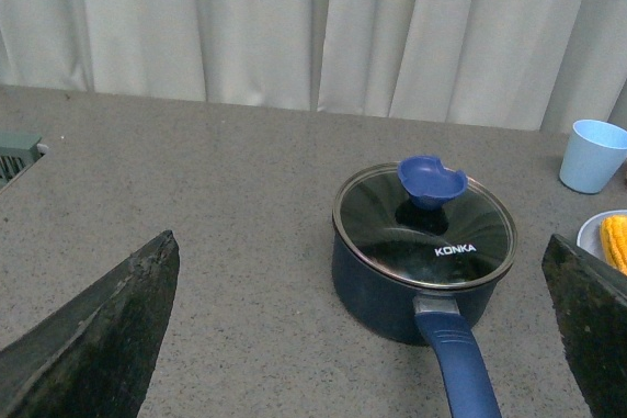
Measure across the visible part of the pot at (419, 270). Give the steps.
Actual size ≈ 13.7 cm
Edge pixels: (336, 288), (493, 291)
Apparent size = √((493 − 336)² + (291 − 288)²) = 157 px
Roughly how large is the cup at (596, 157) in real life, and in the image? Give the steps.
Actual size ≈ 10.7 cm
Edge pixels: (585, 192), (608, 122)
Apparent size = √((608 − 585)² + (192 − 122)²) = 74 px
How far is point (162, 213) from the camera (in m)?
0.516
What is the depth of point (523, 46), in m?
0.667
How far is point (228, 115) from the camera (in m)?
0.726
